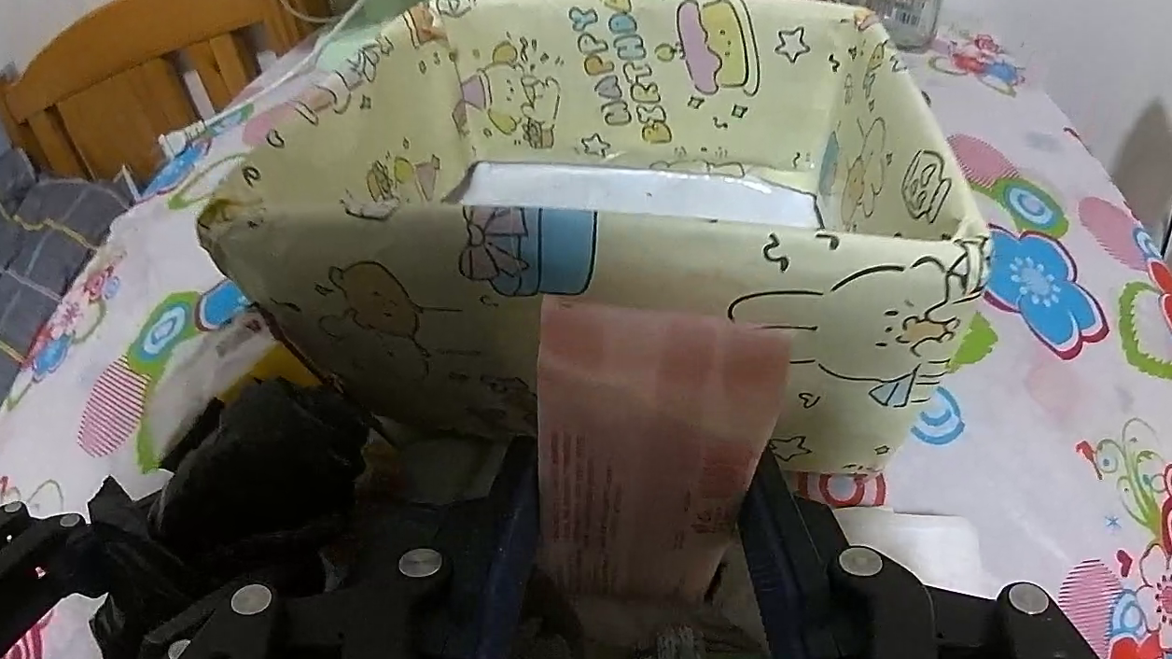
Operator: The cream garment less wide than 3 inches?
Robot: This image doesn't seem to have a cream garment in it.
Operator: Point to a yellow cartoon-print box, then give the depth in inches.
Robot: [419, 285], 5 inches
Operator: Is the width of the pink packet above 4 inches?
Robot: no
